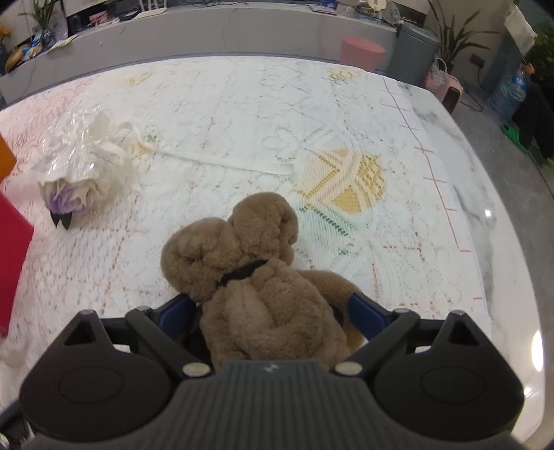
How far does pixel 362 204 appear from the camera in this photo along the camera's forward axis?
21.0cm

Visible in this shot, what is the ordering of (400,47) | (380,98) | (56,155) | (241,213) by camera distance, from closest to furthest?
(241,213), (56,155), (380,98), (400,47)

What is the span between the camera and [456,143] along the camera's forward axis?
0.949 ft

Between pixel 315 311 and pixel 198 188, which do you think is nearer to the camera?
pixel 315 311

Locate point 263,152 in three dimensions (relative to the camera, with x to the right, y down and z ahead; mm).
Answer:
(-10, -73, 230)

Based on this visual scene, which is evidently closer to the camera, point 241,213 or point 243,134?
point 241,213

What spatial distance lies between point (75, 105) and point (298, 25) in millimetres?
1311

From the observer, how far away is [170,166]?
216 millimetres

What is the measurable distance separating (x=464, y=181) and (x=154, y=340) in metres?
0.336

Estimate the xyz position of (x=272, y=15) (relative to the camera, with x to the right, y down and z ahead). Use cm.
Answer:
(-0.7, -116.5, 103.0)

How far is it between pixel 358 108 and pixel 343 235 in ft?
0.639

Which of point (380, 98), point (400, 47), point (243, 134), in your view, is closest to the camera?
point (243, 134)

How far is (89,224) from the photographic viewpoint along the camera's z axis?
18.0cm

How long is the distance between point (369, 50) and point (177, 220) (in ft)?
3.908

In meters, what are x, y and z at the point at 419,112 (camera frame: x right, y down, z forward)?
(0.218, -0.180, 0.314)

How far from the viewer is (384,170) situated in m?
0.235

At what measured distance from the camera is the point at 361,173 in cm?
22.8

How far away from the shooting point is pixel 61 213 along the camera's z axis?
0.160 metres

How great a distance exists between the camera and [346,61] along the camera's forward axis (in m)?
1.009

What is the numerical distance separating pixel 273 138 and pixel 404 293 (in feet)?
0.595

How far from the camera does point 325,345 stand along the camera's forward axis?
0.087m

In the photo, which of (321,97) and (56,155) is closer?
(56,155)

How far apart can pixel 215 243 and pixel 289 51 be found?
5.046 ft
